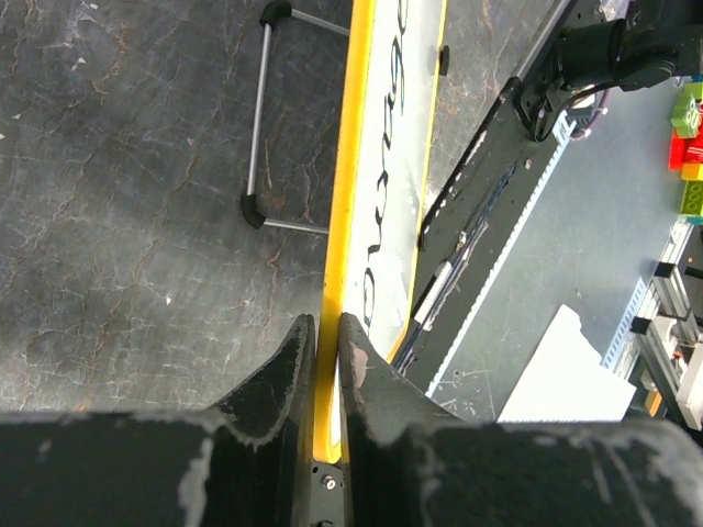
The z-distance from the camera to pixel (70, 167) is 26.6 cm.
Out of pixel (650, 284) and pixel (350, 374), closest to the camera is pixel (350, 374).
Straight-line distance, pixel (650, 284) to pixel (70, 167): 88.5 cm.
Pixel (259, 58) has a depth from the camera of 32.9 cm.
The offset in depth of pixel (592, 77) relative to pixel (180, 433) is 48.7 cm.
The actual distance between pixel (259, 58) and pixel (180, 433) is close to 33.7 cm.
